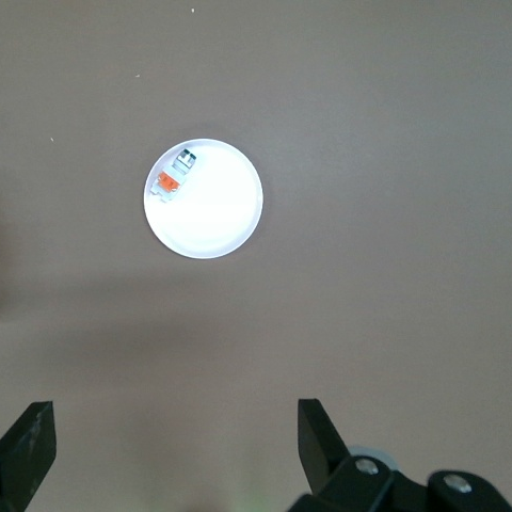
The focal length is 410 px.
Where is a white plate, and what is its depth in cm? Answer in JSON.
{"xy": [212, 216], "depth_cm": 65.7}
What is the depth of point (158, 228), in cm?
65.4
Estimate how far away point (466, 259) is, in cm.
66.0
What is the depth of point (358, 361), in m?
0.684
